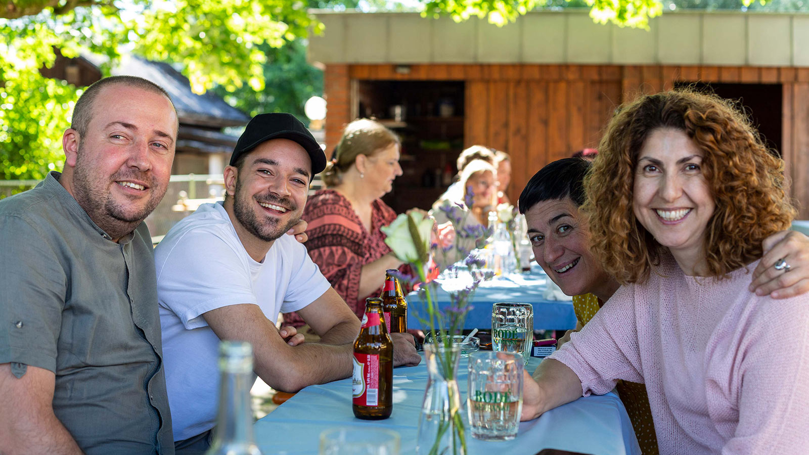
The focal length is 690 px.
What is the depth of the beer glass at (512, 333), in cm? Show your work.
Endpoints: (525, 303), (525, 365)
Physical size: about 20.9 cm
Size in the image = 365 - 303 = 62 px
Depth = focal length * physical size / size in the image = 690 * 20.9 / 62 = 232.6 cm
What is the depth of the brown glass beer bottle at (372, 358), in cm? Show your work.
Endpoints: (372, 297), (372, 419)
Physical size: about 30.6 cm
Size in the image = 419 - 297 = 122 px
Depth = focal length * physical size / size in the image = 690 * 30.6 / 122 = 173.1 cm
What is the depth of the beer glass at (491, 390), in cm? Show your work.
Endpoints: (495, 351), (495, 440)
Physical size: about 20.6 cm
Size in the image = 440 - 351 = 89 px
Depth = focal length * physical size / size in the image = 690 * 20.6 / 89 = 159.7 cm
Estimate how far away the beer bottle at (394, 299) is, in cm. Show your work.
Endpoints: (389, 273), (398, 332)
Physical size: about 22.2 cm
Size in the image = sqrt((398 - 389)^2 + (332 - 273)^2) = 60 px
Depth = focal length * physical size / size in the image = 690 * 22.2 / 60 = 255.3 cm
